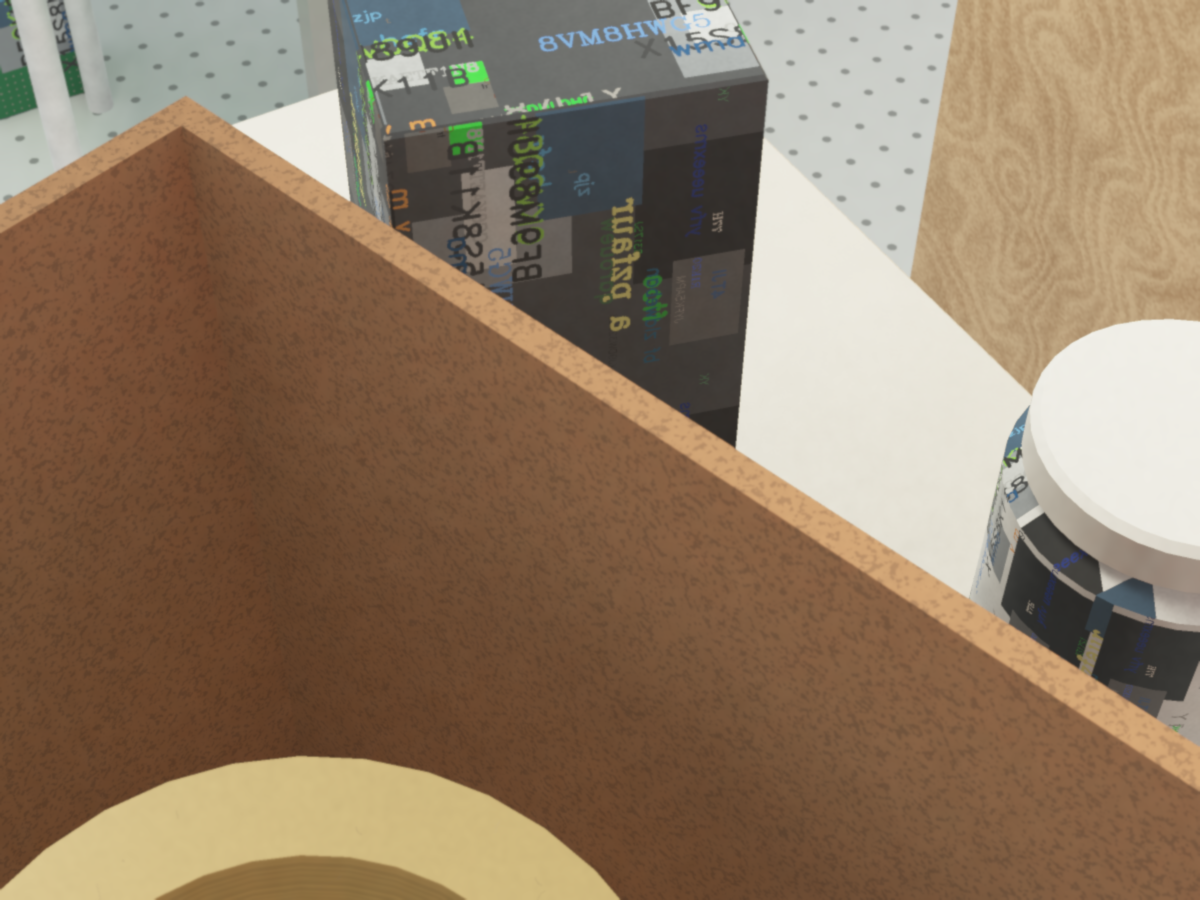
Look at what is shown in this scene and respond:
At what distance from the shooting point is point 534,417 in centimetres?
29.7

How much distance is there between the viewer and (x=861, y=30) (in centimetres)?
230.4

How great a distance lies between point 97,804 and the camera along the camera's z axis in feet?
1.336

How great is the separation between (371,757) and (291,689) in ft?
0.086

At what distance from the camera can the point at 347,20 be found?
0.365 m

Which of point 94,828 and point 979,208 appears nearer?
point 94,828

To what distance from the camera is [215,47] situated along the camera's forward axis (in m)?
2.271

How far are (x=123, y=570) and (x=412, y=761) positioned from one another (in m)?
0.079

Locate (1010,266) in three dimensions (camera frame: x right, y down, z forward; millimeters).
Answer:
(190, -85, 898)

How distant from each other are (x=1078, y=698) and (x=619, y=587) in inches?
3.36

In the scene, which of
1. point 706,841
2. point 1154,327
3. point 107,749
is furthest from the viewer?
point 1154,327

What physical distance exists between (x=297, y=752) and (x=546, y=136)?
18.1cm

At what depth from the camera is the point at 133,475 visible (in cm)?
36.1

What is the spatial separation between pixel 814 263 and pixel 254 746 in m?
0.269

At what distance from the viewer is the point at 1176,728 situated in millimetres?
446

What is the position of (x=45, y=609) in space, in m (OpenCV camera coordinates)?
(-0.103, 0.030, 0.361)

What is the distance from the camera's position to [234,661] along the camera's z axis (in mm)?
419

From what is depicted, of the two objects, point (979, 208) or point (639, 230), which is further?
point (979, 208)

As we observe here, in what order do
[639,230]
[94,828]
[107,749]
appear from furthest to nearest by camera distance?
[107,749]
[639,230]
[94,828]

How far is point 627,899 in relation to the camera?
14.83 inches

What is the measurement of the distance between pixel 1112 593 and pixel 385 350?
186 mm

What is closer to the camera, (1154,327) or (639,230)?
(639,230)

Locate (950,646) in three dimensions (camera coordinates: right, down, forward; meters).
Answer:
(0.046, 0.026, 0.256)
